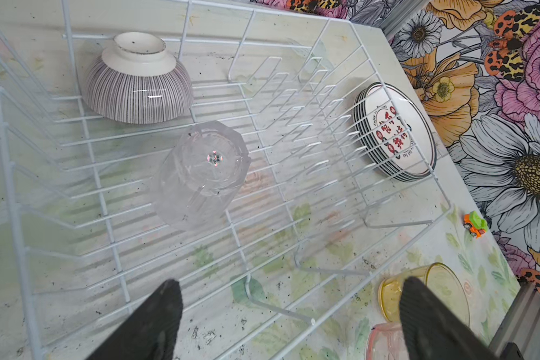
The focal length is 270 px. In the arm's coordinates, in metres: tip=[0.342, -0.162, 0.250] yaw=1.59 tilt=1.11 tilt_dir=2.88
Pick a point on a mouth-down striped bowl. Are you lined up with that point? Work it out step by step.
Mouth-down striped bowl: pixel (136, 88)
Going straight down, the gripper lands at: (170, 317)
Offset right in the image: about -0.084 m
Offset up in the image: about 0.180 m
Image right, in the arm's axes = (cos(yaw), sin(yaw)) = (cos(1.59), sin(1.59)) = (-0.019, 1.000)
Image up, in the arm's axes = (-sin(yaw), cos(yaw)) = (-1.000, -0.019)
Move = offset right * image right + offset up * image up = -0.084 * (-0.019, 1.000) + 0.180 * (-1.000, -0.019) = (-0.178, -0.087) m
New position = tip + move = (0.342, -0.162) + (-0.178, -0.087) = (0.164, -0.249) m
Length of the move = sqrt((-0.178)^2 + (-0.087)^2) = 0.198 m
Lined up (within 0.02 m)? 0.198 >= 0.02, so no
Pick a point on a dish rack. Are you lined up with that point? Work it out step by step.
Dish rack: pixel (98, 251)
Going straight down, the gripper lands at: (170, 317)
Offset right in the image: about -0.075 m
Offset up in the image: about 0.046 m
Image right, in the arm's axes = (cos(yaw), sin(yaw)) = (cos(1.59), sin(1.59)) = (-0.019, 1.000)
Image up, in the arm's axes = (-sin(yaw), cos(yaw)) = (-1.000, -0.019)
Move = offset right * image right + offset up * image up = -0.075 * (-0.019, 1.000) + 0.046 * (-1.000, -0.019) = (-0.045, -0.076) m
New position = tip + move = (0.342, -0.162) + (-0.045, -0.076) = (0.297, -0.238) m
Length of the move = sqrt((-0.045)^2 + (-0.076)^2) = 0.088 m
Lined up (within 0.02 m)? 0.088 >= 0.02, so no
